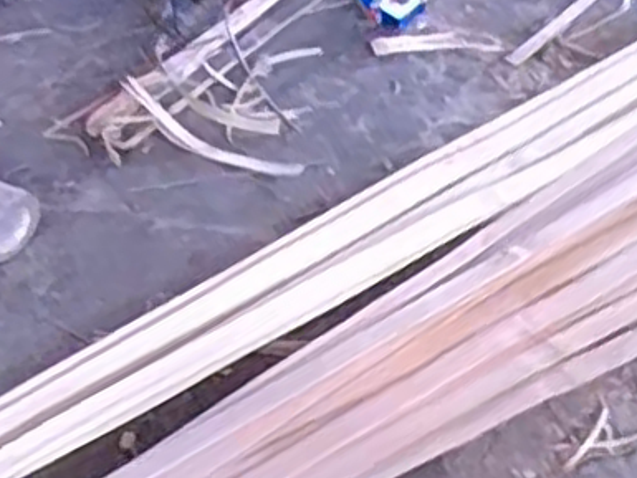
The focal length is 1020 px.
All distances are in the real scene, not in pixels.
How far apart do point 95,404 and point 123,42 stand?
24.48 inches

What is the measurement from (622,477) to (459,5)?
2.420 ft

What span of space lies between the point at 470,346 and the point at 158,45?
58.5cm

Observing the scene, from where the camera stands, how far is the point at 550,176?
0.987 metres

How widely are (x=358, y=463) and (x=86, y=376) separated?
216 mm

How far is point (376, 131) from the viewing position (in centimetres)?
110.5

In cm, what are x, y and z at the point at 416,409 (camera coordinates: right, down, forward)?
(7.2, 12.7, 77.2)

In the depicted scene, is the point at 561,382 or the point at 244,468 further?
the point at 561,382

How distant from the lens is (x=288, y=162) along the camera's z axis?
3.390 ft

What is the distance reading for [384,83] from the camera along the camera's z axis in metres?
1.168

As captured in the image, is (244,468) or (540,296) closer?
(244,468)

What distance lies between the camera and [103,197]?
3.250ft

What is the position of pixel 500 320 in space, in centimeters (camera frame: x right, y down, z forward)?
(14.6, 6.6, 84.8)

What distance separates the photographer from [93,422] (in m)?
0.746

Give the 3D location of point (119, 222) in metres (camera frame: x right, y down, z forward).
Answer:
(-0.190, -0.016, 0.959)

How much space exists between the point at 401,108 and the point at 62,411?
0.552 m

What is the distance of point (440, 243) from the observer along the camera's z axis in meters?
0.910

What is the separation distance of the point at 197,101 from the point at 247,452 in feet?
1.641

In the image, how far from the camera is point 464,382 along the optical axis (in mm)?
797

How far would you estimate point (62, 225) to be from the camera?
95.5cm
